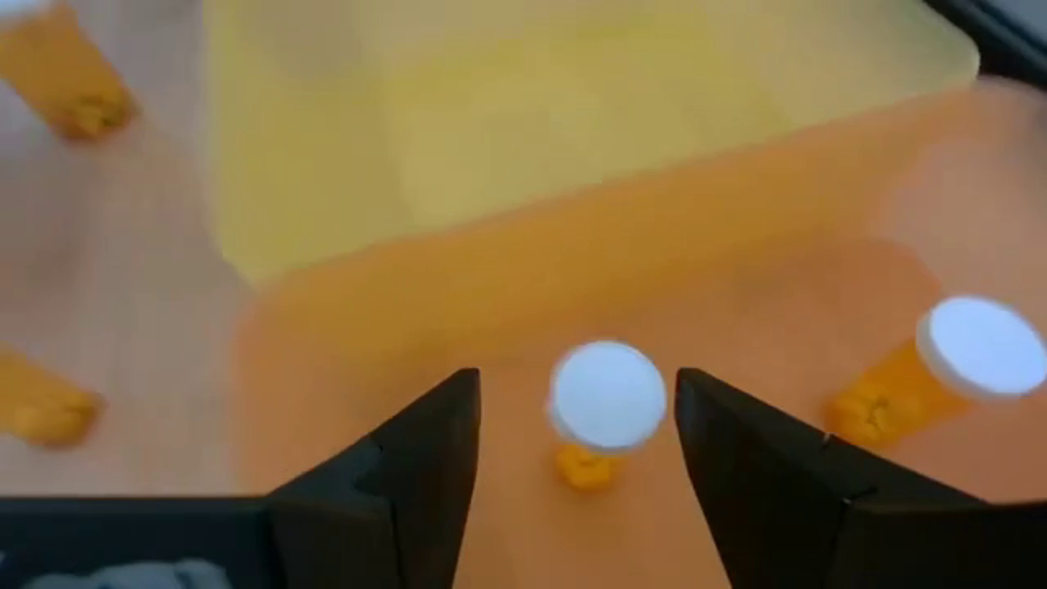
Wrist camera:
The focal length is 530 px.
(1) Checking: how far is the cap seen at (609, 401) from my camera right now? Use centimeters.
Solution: approx. 12 centimeters
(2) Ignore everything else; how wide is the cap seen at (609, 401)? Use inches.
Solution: approx. 1 inch
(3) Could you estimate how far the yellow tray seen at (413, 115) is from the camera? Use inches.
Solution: approx. 10 inches
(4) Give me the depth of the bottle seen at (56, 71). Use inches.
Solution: approx. 9 inches
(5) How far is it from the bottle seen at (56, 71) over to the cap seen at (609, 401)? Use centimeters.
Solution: approx. 28 centimeters
